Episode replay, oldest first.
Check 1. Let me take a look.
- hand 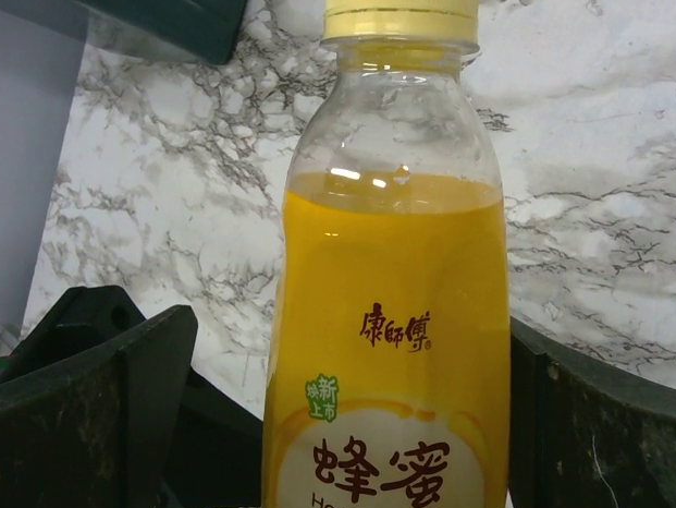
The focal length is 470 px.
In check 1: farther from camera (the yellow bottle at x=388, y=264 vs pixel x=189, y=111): pixel x=189, y=111
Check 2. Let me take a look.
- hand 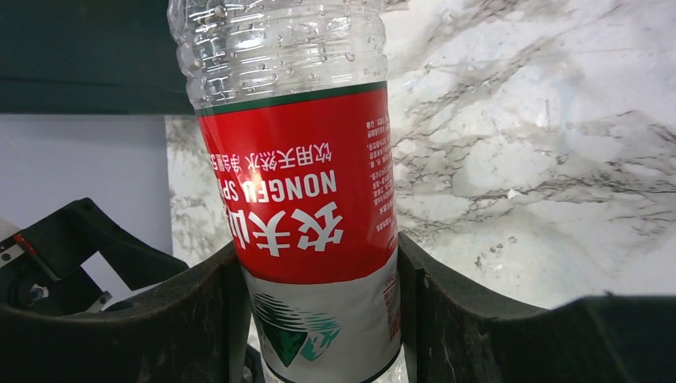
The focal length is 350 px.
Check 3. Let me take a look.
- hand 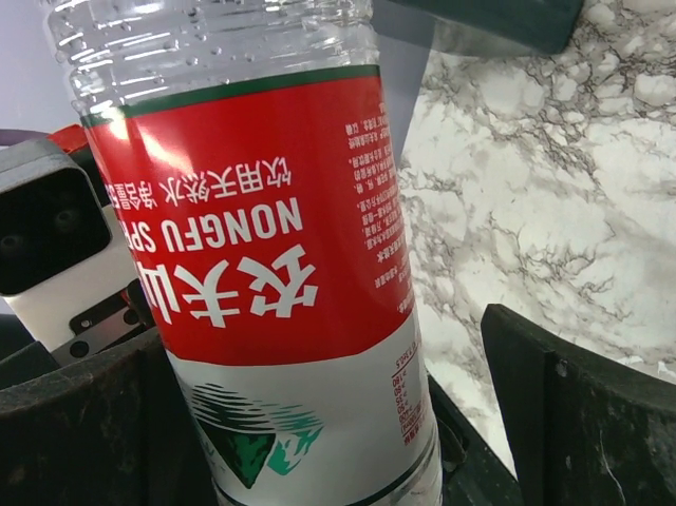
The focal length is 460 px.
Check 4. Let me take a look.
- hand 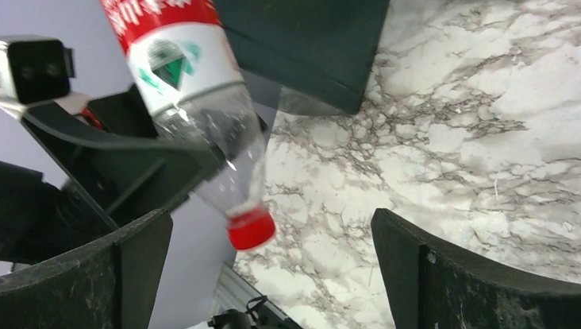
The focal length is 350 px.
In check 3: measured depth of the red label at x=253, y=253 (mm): 80
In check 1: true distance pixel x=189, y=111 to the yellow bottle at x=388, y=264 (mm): 439
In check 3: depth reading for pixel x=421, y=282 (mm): 624
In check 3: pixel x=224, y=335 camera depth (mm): 84
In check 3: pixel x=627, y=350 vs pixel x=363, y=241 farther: pixel x=627, y=350
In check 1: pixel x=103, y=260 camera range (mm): 543
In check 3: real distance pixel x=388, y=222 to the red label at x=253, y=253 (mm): 28
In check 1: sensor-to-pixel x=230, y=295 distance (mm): 426
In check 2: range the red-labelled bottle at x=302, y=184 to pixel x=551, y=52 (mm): 246
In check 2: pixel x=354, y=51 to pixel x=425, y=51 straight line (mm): 255
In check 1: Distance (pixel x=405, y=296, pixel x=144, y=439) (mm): 74
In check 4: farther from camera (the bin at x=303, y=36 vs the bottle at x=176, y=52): bin
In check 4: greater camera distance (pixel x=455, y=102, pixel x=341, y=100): pixel x=341, y=100
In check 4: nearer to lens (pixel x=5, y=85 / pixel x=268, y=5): pixel x=5, y=85
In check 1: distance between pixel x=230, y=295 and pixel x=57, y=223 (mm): 324
